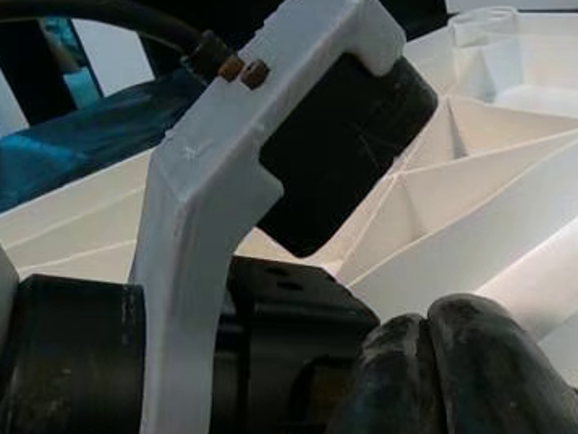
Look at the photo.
- the surface at column 507, row 353 z-depth: 69 mm.
- the surface at column 193, row 167 z-depth: 106 mm.
- estimated depth of the surface at column 101, row 421: 106 mm.
